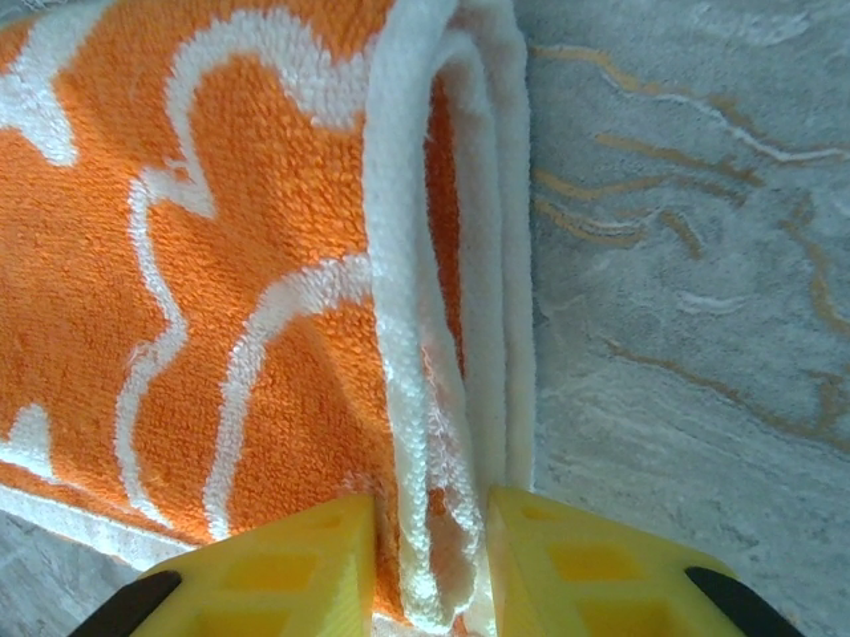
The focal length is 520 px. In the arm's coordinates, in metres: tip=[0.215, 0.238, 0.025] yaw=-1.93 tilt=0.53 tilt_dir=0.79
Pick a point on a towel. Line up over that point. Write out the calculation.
Towel: pixel (241, 239)
Spot straight below the gripper: (432, 515)
Error right in the image ≈ -0.029 m
Error up in the image ≈ 0.050 m
Image right, in the arm's axes = (cos(yaw), sin(yaw)) = (cos(-1.93), sin(-1.93)) = (-0.352, -0.936)
Image up, in the arm's axes = (-sin(yaw), cos(yaw)) = (0.936, -0.352)
Move = error right · image right + error up · image up = -0.029 · (-0.352, -0.936) + 0.050 · (0.936, -0.352) = (0.057, 0.010) m
Goal = tip + move = (0.215, 0.238) + (0.057, 0.010) = (0.272, 0.248) m
Distance to move = √(0.057² + 0.010²) = 0.058 m
Already lined up (within 0.02 m)? 0.058 ≥ 0.02, so no
